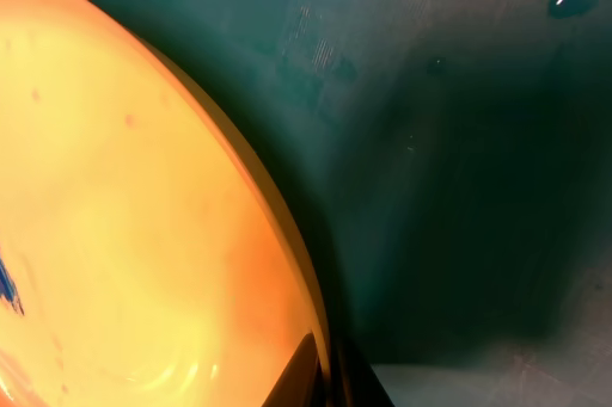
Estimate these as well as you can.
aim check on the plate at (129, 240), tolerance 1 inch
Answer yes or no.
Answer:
no
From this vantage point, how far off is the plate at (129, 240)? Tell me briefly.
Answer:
4 inches.
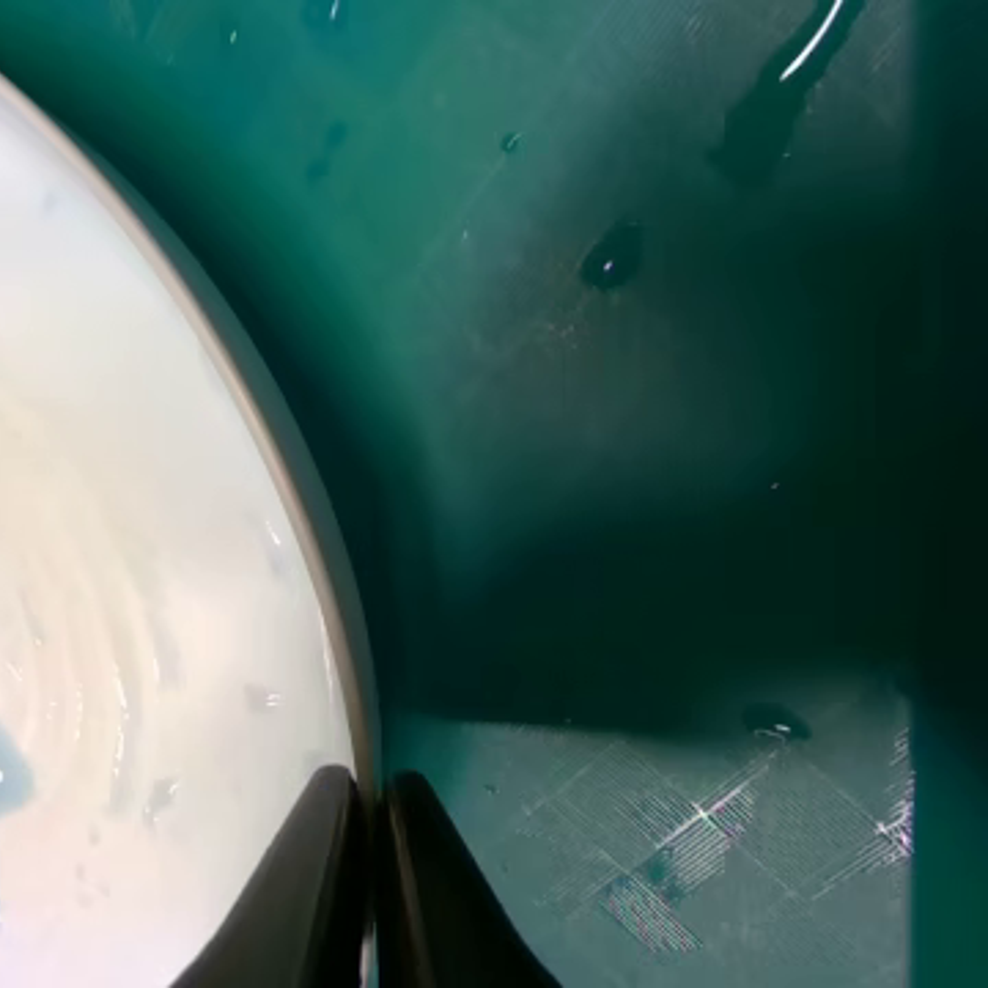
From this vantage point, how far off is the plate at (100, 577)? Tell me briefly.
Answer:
5 inches.
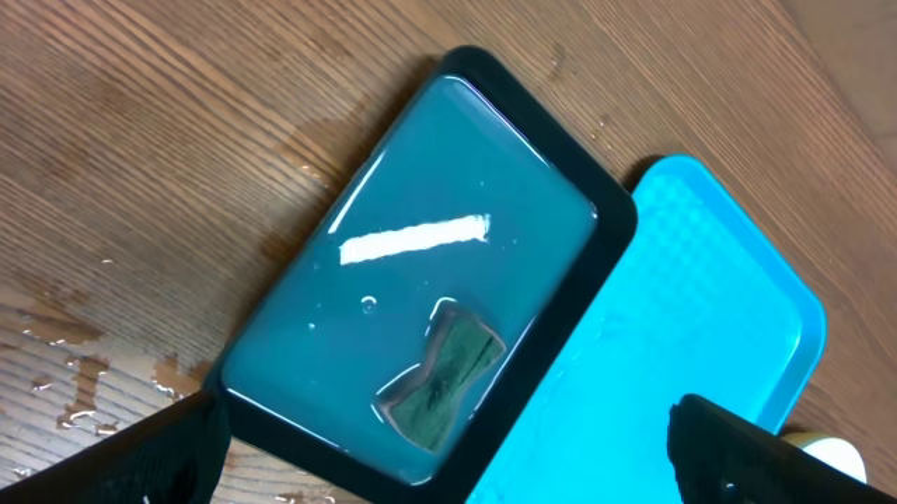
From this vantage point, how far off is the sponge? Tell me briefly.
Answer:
12 inches.
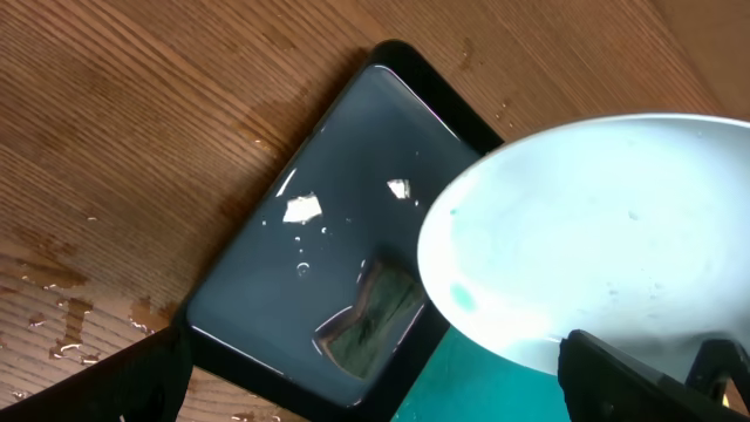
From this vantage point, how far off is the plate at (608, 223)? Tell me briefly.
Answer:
7 inches.
